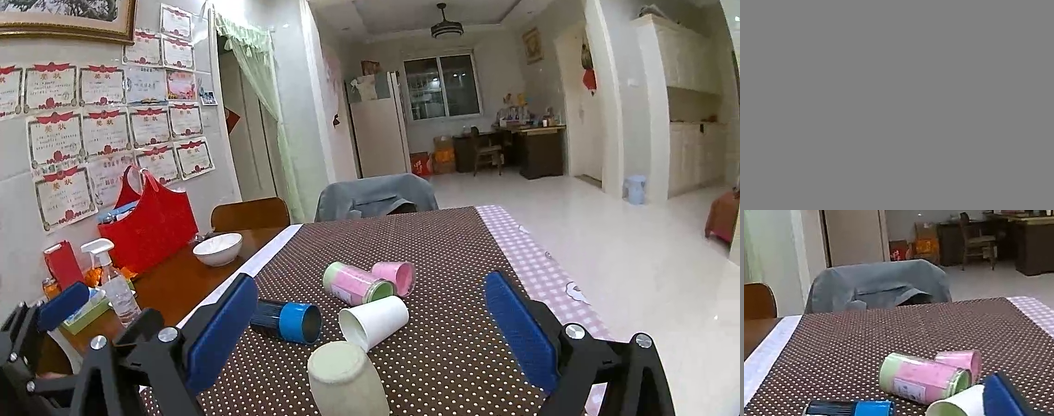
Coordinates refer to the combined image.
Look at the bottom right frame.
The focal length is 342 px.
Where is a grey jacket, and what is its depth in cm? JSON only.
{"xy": [878, 287], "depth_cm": 122.1}
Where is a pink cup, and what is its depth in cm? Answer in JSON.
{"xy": [961, 361], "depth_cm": 50.0}
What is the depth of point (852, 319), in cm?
93.4
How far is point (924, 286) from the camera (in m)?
1.197
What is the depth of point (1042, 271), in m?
3.697
